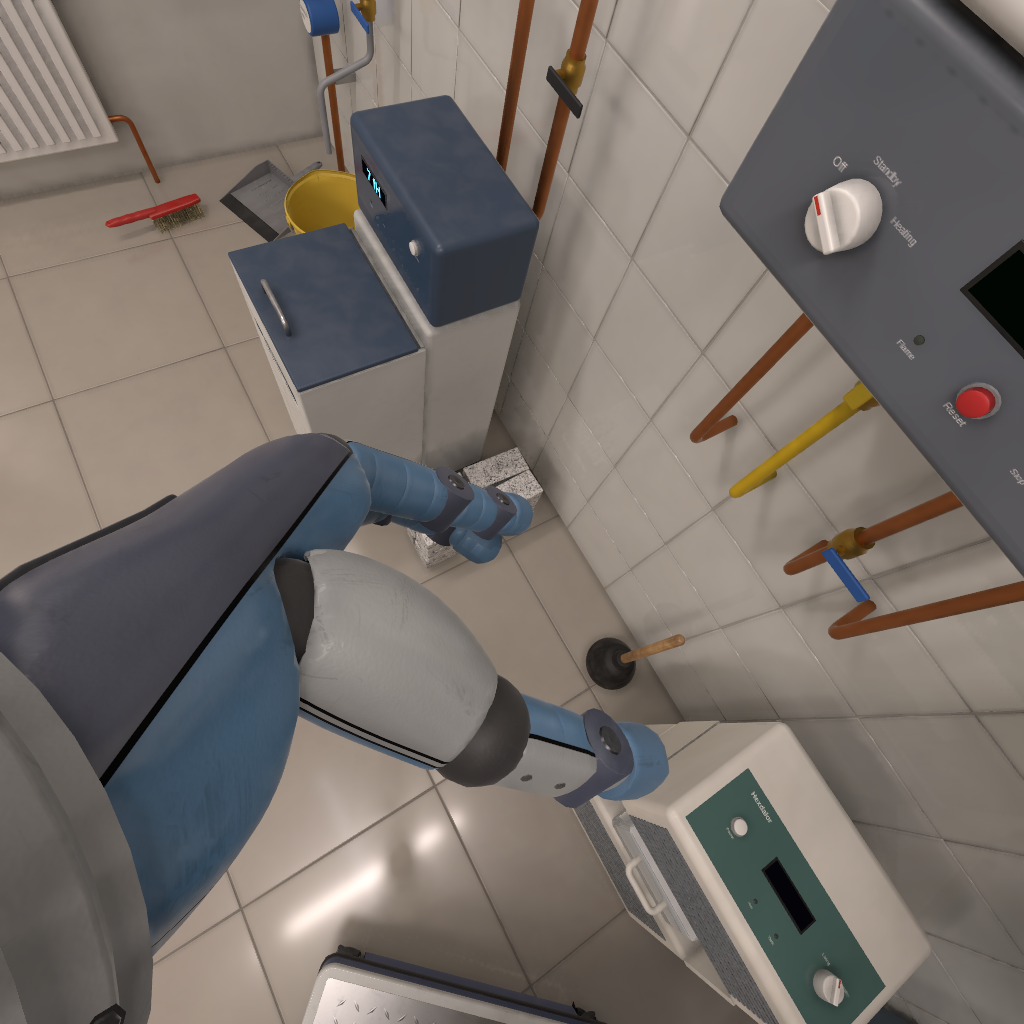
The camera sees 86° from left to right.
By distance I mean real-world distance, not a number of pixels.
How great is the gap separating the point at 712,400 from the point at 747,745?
529 millimetres

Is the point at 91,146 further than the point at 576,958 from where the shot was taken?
Yes

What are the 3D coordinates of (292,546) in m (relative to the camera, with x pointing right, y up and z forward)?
(-0.033, -0.005, 0.083)

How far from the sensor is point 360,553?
4.836 feet

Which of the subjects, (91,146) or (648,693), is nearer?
(648,693)

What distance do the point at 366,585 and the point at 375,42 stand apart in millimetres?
1786

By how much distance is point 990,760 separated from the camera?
71.9cm

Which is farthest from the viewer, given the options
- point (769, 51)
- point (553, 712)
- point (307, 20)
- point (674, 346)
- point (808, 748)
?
point (307, 20)

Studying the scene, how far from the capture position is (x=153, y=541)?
0.067 m

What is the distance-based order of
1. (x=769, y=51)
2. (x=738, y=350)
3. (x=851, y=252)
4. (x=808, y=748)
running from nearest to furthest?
(x=851, y=252)
(x=769, y=51)
(x=738, y=350)
(x=808, y=748)

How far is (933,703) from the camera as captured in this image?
2.491ft

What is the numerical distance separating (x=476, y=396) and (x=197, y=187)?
1383mm

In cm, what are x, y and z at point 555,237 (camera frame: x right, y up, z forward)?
(8.4, 53.1, 106.5)

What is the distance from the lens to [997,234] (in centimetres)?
26.2

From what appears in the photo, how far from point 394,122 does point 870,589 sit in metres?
1.021

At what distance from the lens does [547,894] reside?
1.259 m

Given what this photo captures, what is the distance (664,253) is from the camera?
842 millimetres

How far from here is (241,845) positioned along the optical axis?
0.210 feet

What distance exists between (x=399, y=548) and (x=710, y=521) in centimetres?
83.1

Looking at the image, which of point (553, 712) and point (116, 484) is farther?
point (116, 484)

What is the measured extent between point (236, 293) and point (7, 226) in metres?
0.690

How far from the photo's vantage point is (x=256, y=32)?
1649mm

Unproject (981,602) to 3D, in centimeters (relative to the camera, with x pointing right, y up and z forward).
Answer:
(46.3, -8.9, 54.3)
